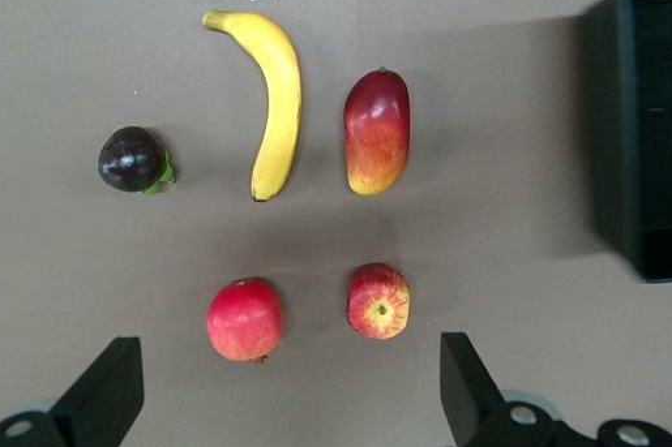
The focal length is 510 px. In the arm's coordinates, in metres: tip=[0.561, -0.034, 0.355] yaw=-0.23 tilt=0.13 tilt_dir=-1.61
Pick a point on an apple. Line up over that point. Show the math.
Apple: at (379, 299)
Going straight down, the gripper lands at: (307, 142)
Offset right in the image ≈ 0.066 m
Offset up in the image ≈ -0.146 m
Image right, in the arm's axes = (cos(yaw), sin(yaw)) = (cos(-0.23), sin(-0.23)) = (0.974, -0.228)
Image up, in the arm's axes = (-sin(yaw), cos(yaw)) = (0.228, 0.974)
Move = offset right · image right + offset up · image up = 0.066 · (0.974, -0.228) + (-0.146) · (0.228, 0.974) = (0.031, -0.157) m
Goal = tip + move = (0.561, -0.034) + (0.031, -0.157) = (0.592, -0.191) m
Length of the move = √(0.031² + (-0.157)²) = 0.160 m
Already lined up (within 0.02 m)? 0.160 ≥ 0.02, so no
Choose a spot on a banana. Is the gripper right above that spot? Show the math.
Banana: at (274, 102)
Going straight down, the gripper lands at: (307, 142)
Offset right in the image ≈ -0.029 m
Offset up in the image ≈ 0.046 m
Image right, in the arm's axes = (cos(yaw), sin(yaw)) = (cos(-0.23), sin(-0.23)) = (0.974, -0.228)
Image up, in the arm's axes = (-sin(yaw), cos(yaw)) = (0.228, 0.974)
Move = offset right · image right + offset up · image up = -0.029 · (0.974, -0.228) + 0.046 · (0.228, 0.974) = (-0.018, 0.051) m
Goal = tip + move = (0.561, -0.034) + (-0.018, 0.051) = (0.543, 0.017) m
Length of the move = √((-0.018)² + 0.051²) = 0.054 m
Lined up (within 0.02 m)? 0.054 ≥ 0.02, so no
